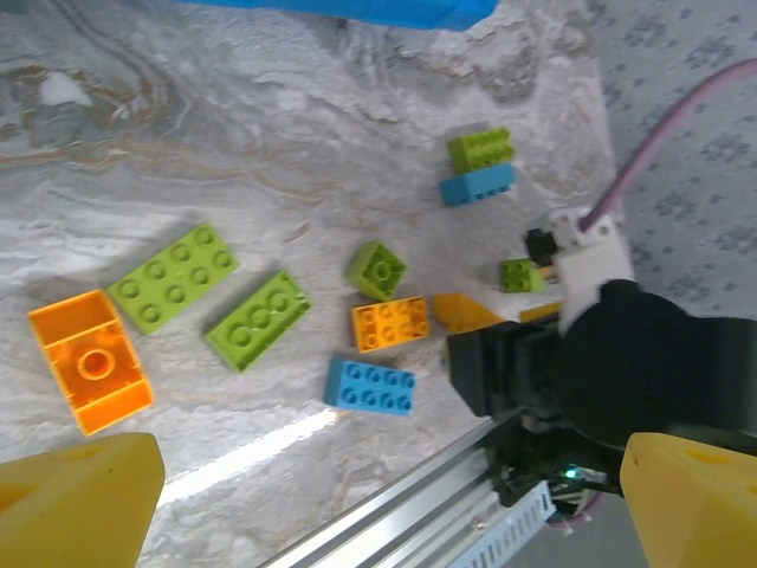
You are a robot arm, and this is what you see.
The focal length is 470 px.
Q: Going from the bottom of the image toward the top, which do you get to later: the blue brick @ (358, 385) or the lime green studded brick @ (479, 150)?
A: The lime green studded brick.
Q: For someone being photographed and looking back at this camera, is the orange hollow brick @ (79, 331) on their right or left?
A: Right.
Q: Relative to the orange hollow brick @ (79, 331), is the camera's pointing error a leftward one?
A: No.
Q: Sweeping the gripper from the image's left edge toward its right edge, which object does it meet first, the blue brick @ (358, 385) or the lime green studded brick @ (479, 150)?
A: The blue brick.
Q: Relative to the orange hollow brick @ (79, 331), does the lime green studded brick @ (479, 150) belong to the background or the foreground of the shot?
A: The background.
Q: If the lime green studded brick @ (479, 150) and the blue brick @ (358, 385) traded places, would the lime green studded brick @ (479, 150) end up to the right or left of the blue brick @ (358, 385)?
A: Left.
